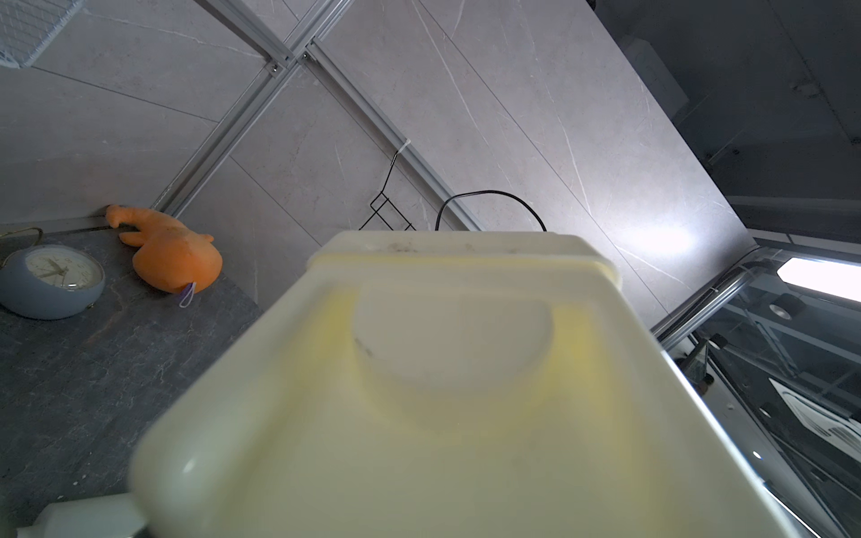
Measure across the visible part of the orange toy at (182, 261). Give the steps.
Physical size ≈ 17.8 cm
Edges: (121, 232), (216, 277)
Apparent size = √((216 - 121)² + (277 - 232)²) = 105 px
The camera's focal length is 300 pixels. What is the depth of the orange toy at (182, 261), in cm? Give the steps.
Depth = focal length · physical size / apparent size = 300 · 17.8 / 105 = 50.9 cm
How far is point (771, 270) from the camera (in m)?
0.605
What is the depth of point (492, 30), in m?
0.617
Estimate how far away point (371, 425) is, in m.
0.079
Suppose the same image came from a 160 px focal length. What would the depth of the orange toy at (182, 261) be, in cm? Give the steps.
Depth = focal length · physical size / apparent size = 160 · 17.8 / 105 = 27.1 cm
